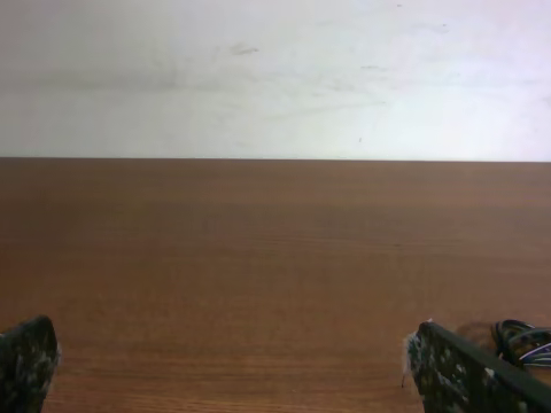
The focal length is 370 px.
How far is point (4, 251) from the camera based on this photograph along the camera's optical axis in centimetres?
38.5

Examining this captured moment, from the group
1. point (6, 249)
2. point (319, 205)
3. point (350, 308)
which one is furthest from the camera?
point (319, 205)

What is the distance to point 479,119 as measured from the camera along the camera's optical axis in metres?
0.598

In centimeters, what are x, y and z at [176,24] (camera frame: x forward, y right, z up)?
(51.9, -14.2, 25.9)

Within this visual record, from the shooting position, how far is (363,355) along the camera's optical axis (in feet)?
0.964

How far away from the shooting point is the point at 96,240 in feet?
1.348

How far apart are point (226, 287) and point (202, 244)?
2.96 inches

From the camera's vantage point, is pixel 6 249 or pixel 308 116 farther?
pixel 308 116

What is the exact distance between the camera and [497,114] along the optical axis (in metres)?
0.595

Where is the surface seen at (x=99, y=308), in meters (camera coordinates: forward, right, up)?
(0.321, -0.158, -0.091)

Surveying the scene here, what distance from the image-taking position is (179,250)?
1.310 feet

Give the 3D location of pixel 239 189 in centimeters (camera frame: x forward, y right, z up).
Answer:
(52.7, -5.2, 2.4)

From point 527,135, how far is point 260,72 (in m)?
0.428

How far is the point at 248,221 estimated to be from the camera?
452 millimetres

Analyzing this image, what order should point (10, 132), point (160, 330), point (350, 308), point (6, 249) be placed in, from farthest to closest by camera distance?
point (10, 132), point (6, 249), point (350, 308), point (160, 330)

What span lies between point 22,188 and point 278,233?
1.272 feet

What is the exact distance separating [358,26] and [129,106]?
36.2cm

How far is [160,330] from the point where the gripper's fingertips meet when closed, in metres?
0.236

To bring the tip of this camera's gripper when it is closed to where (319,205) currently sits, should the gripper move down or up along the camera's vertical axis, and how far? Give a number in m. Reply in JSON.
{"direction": "up", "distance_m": 0.035}

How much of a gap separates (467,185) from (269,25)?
1.183 feet

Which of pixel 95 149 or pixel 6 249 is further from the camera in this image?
pixel 95 149

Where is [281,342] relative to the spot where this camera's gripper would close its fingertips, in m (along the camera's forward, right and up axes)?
(0.206, 0.014, -0.075)

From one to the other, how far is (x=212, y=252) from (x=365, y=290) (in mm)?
159

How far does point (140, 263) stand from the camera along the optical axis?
0.377m

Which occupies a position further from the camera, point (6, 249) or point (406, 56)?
point (406, 56)

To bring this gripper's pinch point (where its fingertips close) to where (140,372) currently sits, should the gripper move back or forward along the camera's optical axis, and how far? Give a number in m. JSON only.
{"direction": "forward", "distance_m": 0.174}

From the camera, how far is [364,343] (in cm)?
30.4
